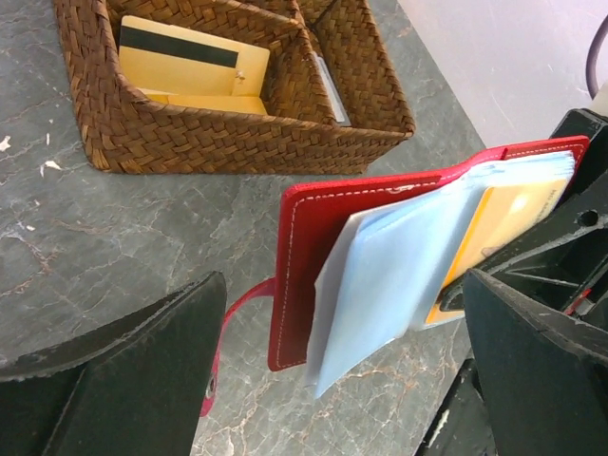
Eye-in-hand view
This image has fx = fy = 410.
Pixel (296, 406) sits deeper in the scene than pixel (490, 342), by 18 centimetres.
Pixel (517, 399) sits 10 centimetres from the camera.
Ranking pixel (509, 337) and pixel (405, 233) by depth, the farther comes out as pixel (405, 233).
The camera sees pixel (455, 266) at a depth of 18 centimetres.
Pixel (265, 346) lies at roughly 30 centimetres from the camera.
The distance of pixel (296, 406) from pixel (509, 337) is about 23 centimetres.
